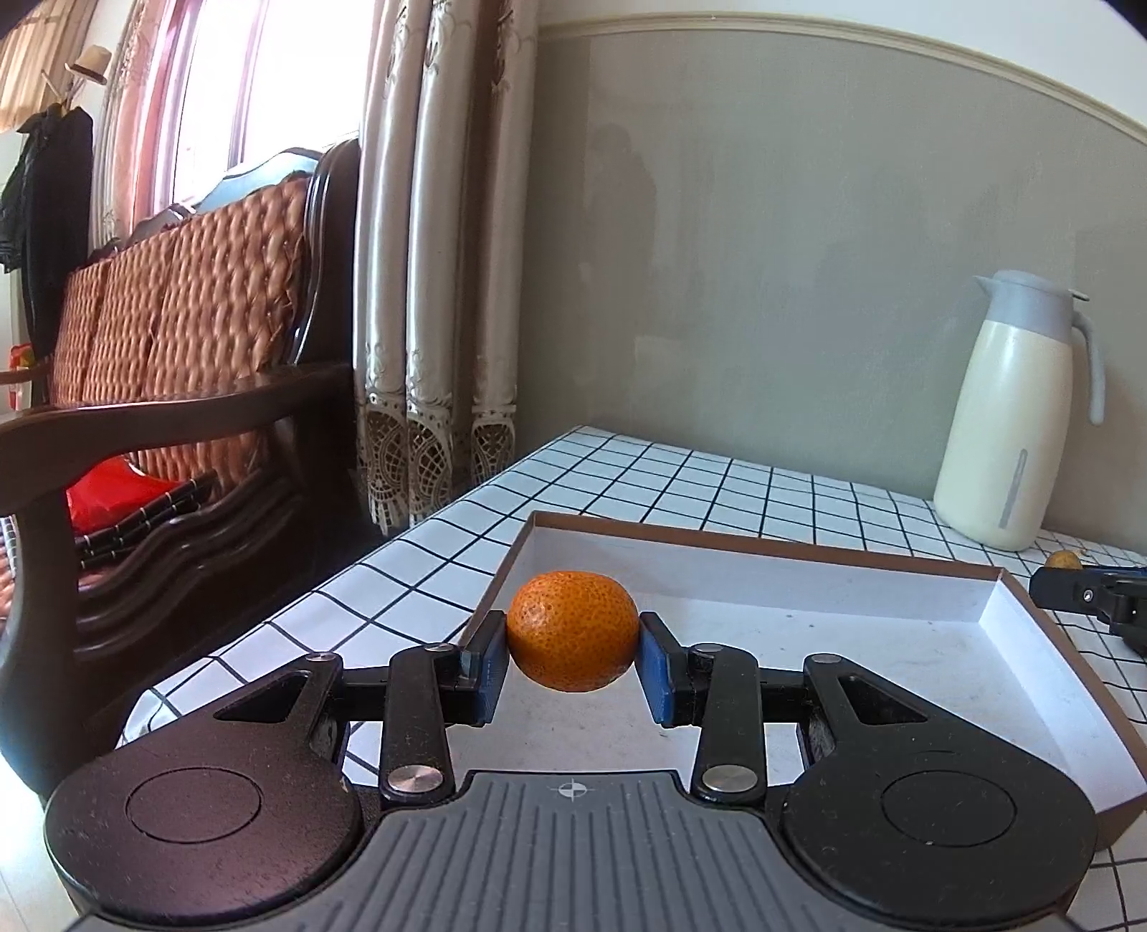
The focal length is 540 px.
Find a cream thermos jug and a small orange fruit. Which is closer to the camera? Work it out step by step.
Cream thermos jug: pixel (1013, 409), depth ≈ 37.7 cm
Small orange fruit: pixel (571, 626), depth ≈ 13.2 cm
Compare the depths: 13.2 < 37.7
Answer: small orange fruit
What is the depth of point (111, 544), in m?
0.485
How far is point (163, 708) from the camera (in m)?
0.194
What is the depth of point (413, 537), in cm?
37.9
